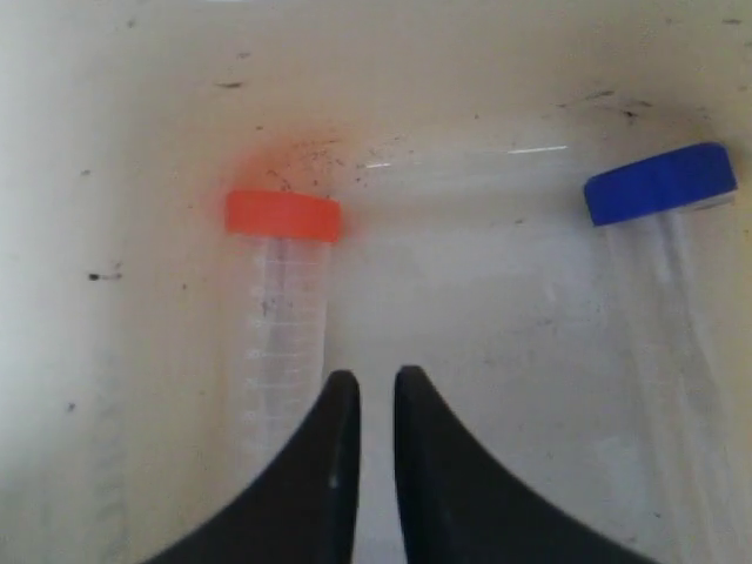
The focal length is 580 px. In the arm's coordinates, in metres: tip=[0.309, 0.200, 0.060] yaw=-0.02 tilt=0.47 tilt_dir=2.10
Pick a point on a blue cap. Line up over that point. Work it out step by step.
Blue cap: at (696, 173)
Where the gripper would land: (417, 369)
Error right in the image: about 0.070 m
Error up in the image: about 0.053 m
Image right, in the arm's axes = (cos(yaw), sin(yaw)) = (cos(-0.02), sin(-0.02)) = (1.000, -0.020)
Image up, in the arm's axes = (-sin(yaw), cos(yaw)) = (0.020, 1.000)
Move = error right * image right + error up * image up = 0.070 * (1.000, -0.020) + 0.053 * (0.020, 1.000) = (0.071, 0.052) m
Goal = tip + move = (0.309, 0.200) + (0.071, 0.052) = (0.380, 0.252) m
Length of the move = sqrt(0.071^2 + 0.052^2) = 0.088 m
Lined up already (within 0.02 m)? 0.088 >= 0.02, so no
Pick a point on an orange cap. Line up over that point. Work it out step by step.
Orange cap: at (254, 212)
Where the gripper would land: (417, 369)
Error right in the image: about -0.044 m
Error up in the image: about 0.045 m
Image right, in the arm's axes = (cos(yaw), sin(yaw)) = (cos(-0.02), sin(-0.02)) = (1.000, -0.020)
Image up, in the arm's axes = (-sin(yaw), cos(yaw)) = (0.020, 1.000)
Move = error right * image right + error up * image up = -0.044 * (1.000, -0.020) + 0.045 * (0.020, 1.000) = (-0.043, 0.046) m
Goal = tip + move = (0.309, 0.200) + (-0.043, 0.046) = (0.266, 0.246) m
Length of the move = sqrt((-0.043)^2 + 0.046^2) = 0.063 m
Lined up already (within 0.02 m)? 0.063 >= 0.02, so no
